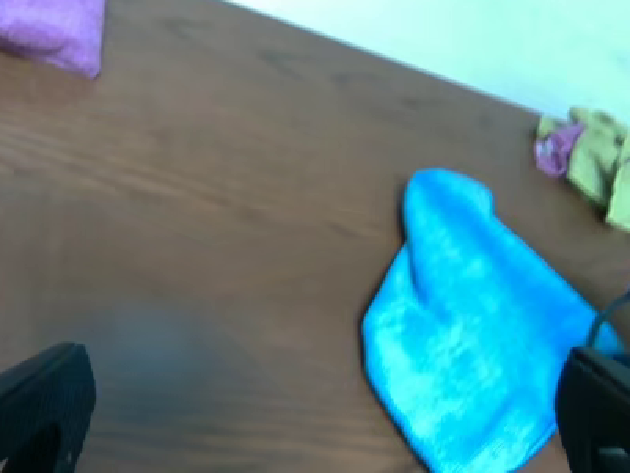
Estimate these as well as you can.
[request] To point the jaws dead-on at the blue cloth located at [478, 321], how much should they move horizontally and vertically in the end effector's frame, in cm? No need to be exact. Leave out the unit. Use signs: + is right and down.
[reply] (13, 20)
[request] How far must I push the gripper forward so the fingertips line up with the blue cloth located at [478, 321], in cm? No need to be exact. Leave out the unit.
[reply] 25
